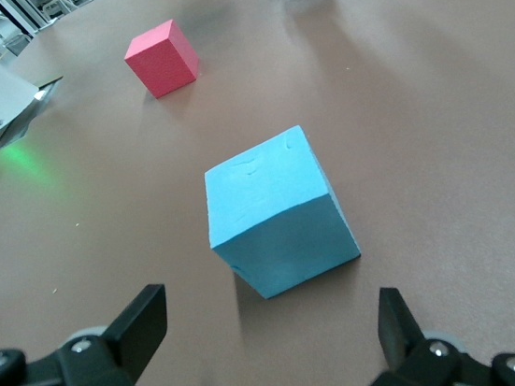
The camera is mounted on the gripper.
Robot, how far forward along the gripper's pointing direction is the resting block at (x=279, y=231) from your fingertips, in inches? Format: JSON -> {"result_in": 0.7}
